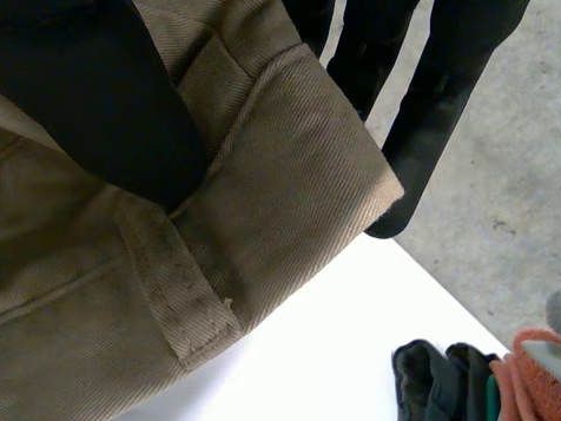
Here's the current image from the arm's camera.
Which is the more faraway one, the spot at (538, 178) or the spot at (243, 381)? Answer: spot at (538, 178)
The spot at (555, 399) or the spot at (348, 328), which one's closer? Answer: spot at (555, 399)
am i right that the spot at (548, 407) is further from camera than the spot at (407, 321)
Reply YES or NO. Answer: NO
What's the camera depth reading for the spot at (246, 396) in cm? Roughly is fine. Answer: 23
